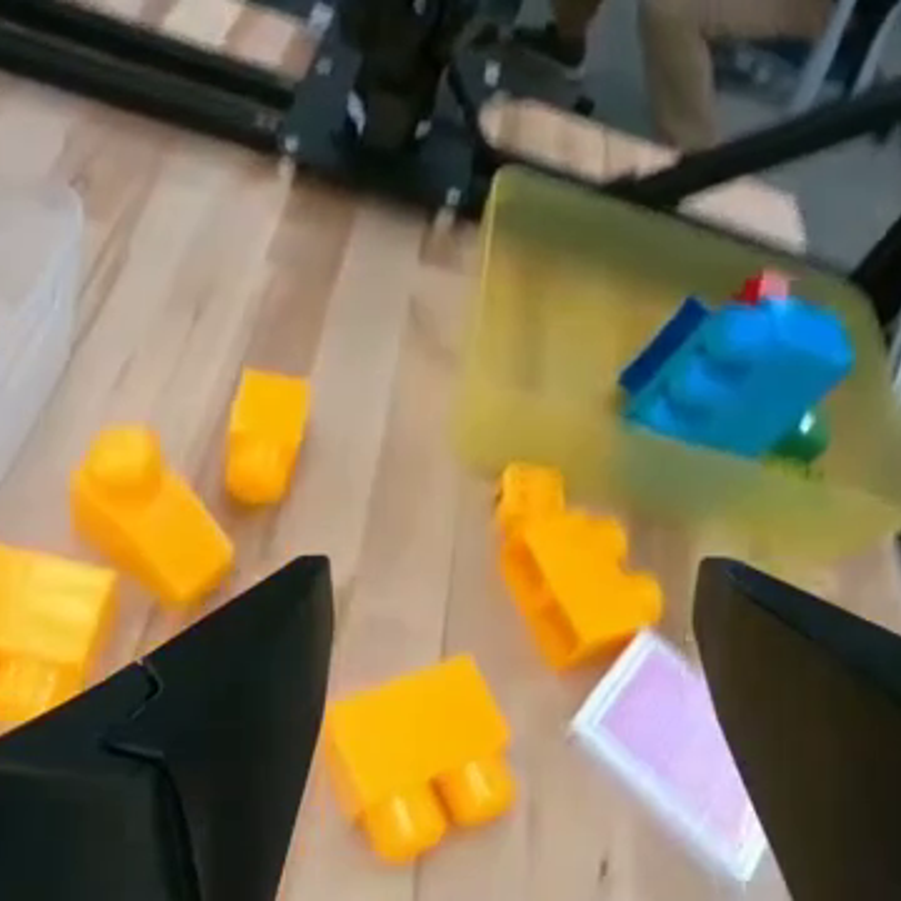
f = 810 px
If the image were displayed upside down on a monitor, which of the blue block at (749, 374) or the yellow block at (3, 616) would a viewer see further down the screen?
the blue block
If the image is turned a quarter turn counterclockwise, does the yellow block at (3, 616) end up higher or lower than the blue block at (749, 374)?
lower
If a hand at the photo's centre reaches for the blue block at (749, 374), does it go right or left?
right
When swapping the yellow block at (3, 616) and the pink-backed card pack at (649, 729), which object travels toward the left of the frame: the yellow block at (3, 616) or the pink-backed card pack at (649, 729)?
the pink-backed card pack
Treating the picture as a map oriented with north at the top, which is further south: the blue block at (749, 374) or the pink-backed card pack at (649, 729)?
the pink-backed card pack
